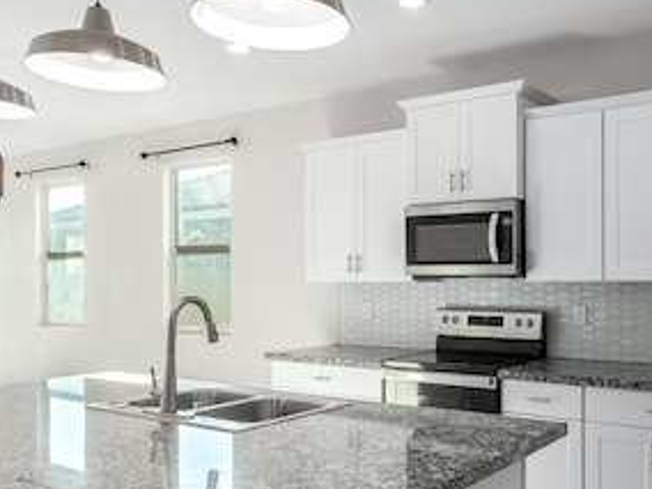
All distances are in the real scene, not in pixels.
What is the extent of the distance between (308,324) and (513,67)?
234 cm

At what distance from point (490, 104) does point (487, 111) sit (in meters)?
0.04

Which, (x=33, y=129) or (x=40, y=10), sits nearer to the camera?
(x=40, y=10)

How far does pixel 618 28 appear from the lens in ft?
11.2

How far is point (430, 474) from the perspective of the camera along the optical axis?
59.0 inches

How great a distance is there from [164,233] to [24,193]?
2.28m

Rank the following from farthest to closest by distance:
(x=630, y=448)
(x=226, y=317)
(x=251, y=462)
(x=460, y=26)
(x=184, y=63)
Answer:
(x=226, y=317)
(x=184, y=63)
(x=460, y=26)
(x=630, y=448)
(x=251, y=462)

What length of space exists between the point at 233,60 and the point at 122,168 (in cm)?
254

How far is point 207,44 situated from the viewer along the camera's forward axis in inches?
161

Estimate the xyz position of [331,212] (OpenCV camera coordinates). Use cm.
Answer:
(6, -20, 453)

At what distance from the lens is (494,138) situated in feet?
11.8

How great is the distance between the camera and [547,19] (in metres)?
3.39

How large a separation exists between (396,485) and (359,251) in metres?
2.97

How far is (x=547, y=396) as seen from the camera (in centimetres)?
312

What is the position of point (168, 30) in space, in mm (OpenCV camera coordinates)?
(-787, -1117, 3881)

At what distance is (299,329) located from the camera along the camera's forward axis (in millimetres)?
5159

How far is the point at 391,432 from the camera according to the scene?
194 centimetres

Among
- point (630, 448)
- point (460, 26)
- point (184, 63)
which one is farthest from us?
point (184, 63)

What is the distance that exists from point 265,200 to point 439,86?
1709mm

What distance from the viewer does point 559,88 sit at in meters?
3.79

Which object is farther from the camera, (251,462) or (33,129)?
(33,129)

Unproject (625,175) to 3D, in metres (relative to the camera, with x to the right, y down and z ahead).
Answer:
(1.48, -0.34, 3.17)

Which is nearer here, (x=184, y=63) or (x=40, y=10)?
(x=40, y=10)
